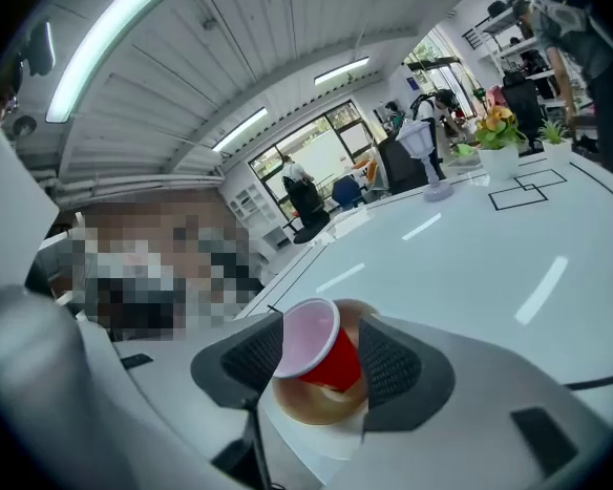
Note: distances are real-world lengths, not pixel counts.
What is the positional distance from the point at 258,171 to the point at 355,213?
13.291 ft

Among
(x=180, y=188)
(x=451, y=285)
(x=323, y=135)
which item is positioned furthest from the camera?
(x=323, y=135)

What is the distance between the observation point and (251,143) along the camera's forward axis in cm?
351.4

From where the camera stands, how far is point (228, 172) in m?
3.760

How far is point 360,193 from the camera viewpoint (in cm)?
193.3

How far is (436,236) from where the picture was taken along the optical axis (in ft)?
0.704

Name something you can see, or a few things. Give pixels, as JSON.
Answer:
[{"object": "cup", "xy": [341, 361]}]

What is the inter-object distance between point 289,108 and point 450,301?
436.6 cm

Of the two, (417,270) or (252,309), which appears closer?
(417,270)

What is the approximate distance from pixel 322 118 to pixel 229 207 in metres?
3.448

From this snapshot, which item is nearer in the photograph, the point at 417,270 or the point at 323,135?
the point at 417,270

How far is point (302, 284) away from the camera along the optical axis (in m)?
0.362

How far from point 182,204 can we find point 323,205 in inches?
107.63

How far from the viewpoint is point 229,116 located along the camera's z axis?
2002 mm

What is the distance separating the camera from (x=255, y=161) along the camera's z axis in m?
3.800

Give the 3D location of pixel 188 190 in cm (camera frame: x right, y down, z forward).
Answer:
(-259.6, -116.2, 293.3)

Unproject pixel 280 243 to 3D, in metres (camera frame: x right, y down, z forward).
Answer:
(-0.681, -0.025, 4.168)

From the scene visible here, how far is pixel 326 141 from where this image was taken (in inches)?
142.41
